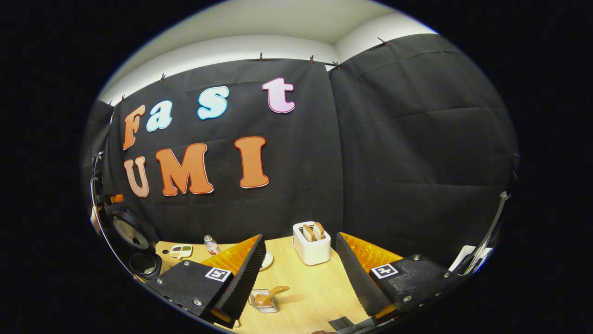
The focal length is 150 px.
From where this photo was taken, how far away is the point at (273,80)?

Looks like 73.5 cm.

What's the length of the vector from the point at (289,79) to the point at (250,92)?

roughly 27.3 cm

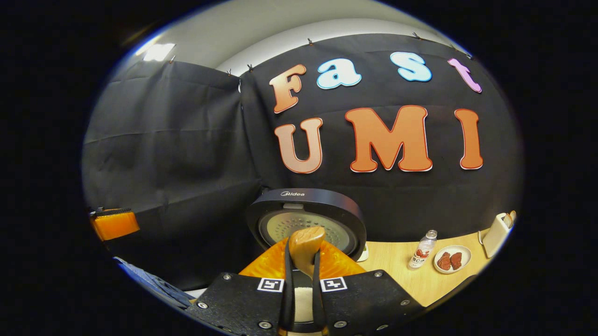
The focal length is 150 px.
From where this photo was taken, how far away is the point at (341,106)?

Looks like 60.2 cm.

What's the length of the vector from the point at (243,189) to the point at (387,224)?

roughly 102.3 cm

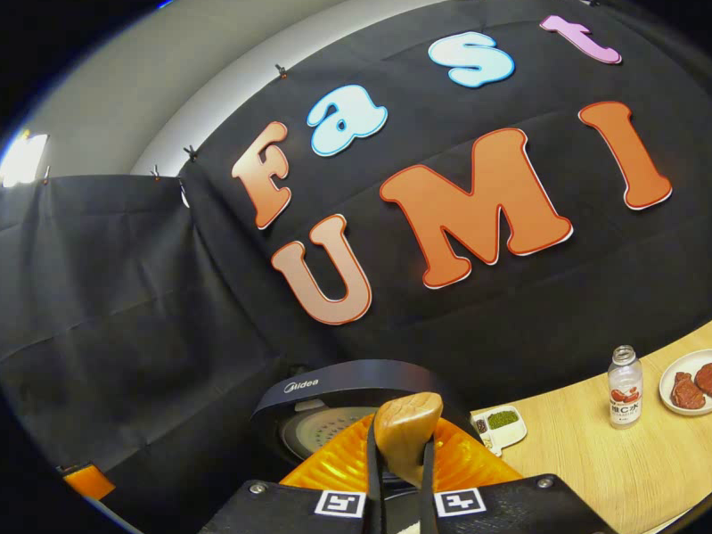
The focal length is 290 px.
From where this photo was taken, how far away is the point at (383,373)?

Looks like 19.9 cm.

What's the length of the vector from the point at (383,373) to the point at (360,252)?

roughly 51.8 cm

